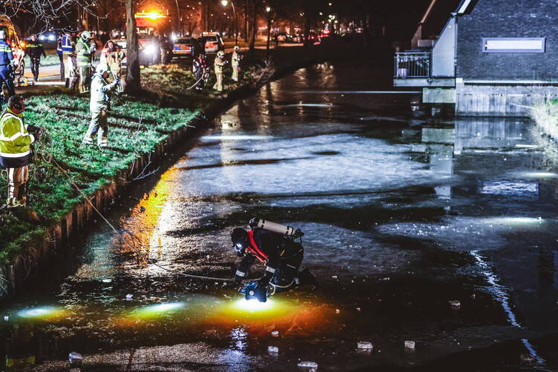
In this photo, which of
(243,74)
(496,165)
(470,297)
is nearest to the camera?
(470,297)

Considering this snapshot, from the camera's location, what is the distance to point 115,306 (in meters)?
8.23

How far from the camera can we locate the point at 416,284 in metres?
8.82

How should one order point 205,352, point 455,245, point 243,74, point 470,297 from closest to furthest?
1. point 205,352
2. point 470,297
3. point 455,245
4. point 243,74

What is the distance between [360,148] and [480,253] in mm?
9392

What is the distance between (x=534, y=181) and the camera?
1499 centimetres

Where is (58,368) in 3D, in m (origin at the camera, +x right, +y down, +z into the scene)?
(-1.98, 1.64, 6.62)

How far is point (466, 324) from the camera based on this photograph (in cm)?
758

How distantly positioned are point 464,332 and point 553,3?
24.9 metres

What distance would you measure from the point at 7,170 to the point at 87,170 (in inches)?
121

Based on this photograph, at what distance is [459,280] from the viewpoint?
29.3ft

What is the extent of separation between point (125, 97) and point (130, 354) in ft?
61.0

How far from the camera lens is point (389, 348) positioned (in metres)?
6.99

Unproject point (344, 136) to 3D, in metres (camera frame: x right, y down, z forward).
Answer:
(1.92, -1.44, 21.41)

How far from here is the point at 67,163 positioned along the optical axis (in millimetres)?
13965

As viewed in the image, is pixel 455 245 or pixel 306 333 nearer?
pixel 306 333

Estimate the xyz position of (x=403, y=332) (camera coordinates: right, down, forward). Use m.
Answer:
(1.24, 1.46, 7.37)

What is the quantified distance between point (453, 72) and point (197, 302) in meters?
27.6

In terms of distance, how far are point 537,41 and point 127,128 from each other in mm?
17831

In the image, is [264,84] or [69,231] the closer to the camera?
[69,231]

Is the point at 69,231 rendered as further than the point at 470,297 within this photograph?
Yes

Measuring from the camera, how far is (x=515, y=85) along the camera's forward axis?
92.4 feet

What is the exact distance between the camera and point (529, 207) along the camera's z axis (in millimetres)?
12666
